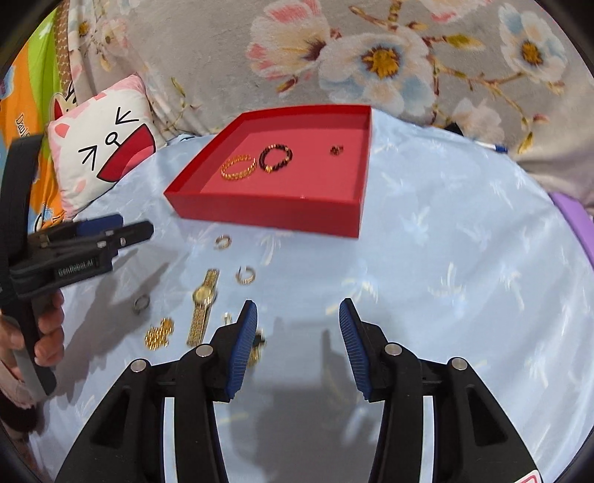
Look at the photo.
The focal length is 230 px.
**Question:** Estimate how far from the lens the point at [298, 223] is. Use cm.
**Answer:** 22.7 centimeters

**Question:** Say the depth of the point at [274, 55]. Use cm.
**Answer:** 32.7 centimeters

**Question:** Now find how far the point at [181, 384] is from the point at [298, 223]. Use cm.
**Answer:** 18.7 centimeters

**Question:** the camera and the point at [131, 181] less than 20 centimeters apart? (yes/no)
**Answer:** No

